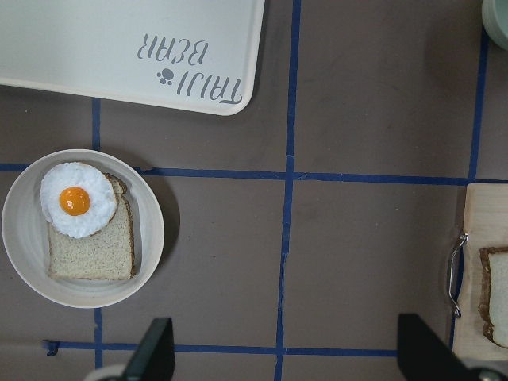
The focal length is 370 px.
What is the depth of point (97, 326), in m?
0.493
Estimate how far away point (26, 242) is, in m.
0.463
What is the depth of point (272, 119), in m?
0.461
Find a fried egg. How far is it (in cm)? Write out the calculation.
Pixel: (78, 200)
Edges: (49, 171), (104, 226)
Size in pixels = √((104 - 49)² + (226 - 171)²) = 78 px
Real size ≈ 9.3 cm
Depth = focal length × real size / size in pixels = 370 × 9.3 / 78 = 44.1 cm
